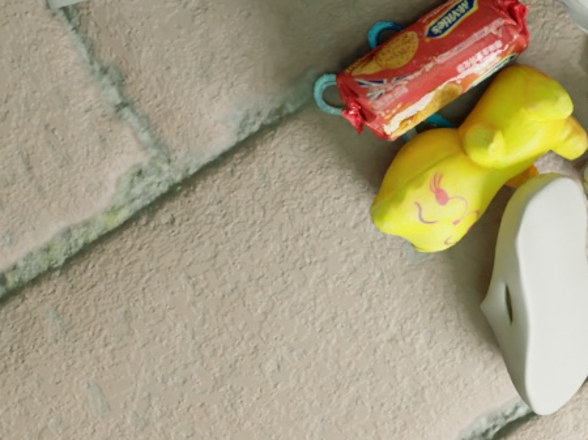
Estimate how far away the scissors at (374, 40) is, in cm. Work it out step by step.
Opposite edges: (312, 86), (453, 124)
Physical span across the view ≈ 12.7 cm
Span in pixels = √((453 - 312)² + (124 - 86)²) = 146 px
Focal length ≈ 1200 px
Distance = focal length × physical span / span in pixels = 1200 × 12.7 / 146 = 104.4 cm
